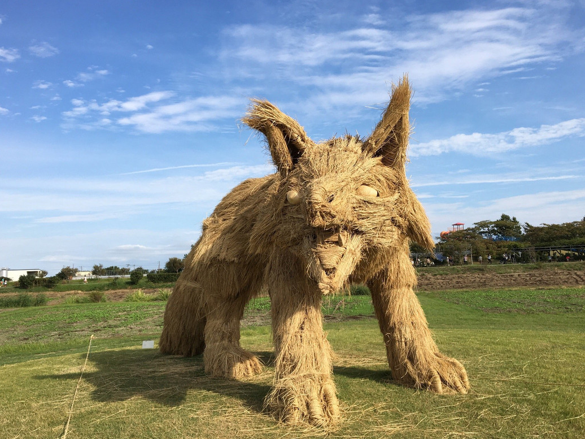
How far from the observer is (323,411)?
4309mm

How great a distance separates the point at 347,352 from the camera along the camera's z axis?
7950mm

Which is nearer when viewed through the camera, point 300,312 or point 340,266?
point 340,266

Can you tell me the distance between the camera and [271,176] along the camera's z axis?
6310 mm

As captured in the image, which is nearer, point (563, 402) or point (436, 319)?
point (563, 402)

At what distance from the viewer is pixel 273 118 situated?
4414mm

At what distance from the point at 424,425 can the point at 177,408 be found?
2.76 m

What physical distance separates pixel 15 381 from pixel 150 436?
151 inches

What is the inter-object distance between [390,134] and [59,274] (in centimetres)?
5152

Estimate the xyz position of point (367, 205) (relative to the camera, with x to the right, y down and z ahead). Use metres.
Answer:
(0.70, -0.13, 3.97)

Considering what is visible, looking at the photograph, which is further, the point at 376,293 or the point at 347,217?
the point at 376,293

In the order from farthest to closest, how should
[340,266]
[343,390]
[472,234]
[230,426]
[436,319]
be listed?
[472,234] > [436,319] > [343,390] > [230,426] > [340,266]

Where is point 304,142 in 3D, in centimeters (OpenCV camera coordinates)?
(13, -81, 456)

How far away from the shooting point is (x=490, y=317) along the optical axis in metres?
14.1

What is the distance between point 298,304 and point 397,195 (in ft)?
5.17

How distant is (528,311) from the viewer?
15.2 meters

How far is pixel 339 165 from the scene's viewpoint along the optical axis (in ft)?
13.5

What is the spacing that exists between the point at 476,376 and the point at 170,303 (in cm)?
558

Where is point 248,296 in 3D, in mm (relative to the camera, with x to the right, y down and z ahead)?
(-706, 1233, 6887)

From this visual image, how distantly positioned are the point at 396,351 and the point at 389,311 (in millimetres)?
536

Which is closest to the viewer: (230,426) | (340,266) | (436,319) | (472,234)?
(340,266)

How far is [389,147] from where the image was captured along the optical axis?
4.54 m

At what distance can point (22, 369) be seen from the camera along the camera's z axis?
7608 mm
